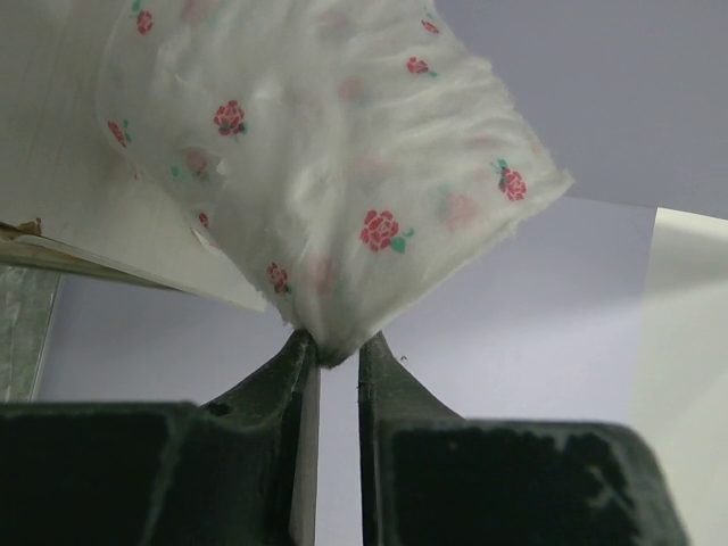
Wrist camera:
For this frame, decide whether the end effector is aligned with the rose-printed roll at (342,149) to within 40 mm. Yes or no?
No.

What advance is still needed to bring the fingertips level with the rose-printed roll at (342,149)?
16 mm.

